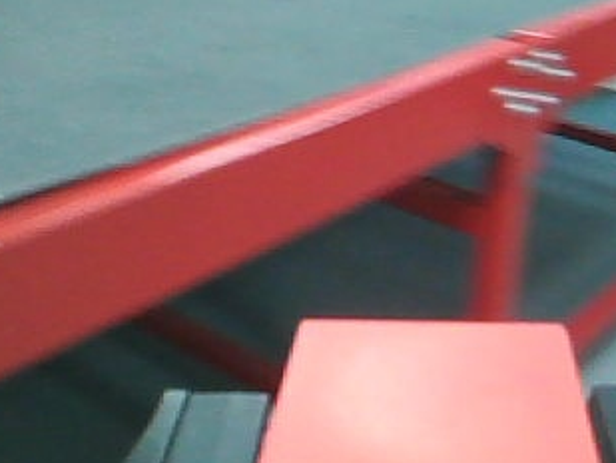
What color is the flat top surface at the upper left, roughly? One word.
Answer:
Green
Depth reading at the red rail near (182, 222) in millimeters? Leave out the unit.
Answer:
747
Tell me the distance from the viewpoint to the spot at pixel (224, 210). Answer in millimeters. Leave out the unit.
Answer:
773
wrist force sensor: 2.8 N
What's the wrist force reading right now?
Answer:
The wrist force sensor reads 2.8 N.
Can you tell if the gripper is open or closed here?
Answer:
No, the view doesn't show clearly whether it's open or closed.
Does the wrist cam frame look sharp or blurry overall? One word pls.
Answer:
Blurry
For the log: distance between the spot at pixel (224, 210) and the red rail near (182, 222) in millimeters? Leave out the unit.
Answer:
39
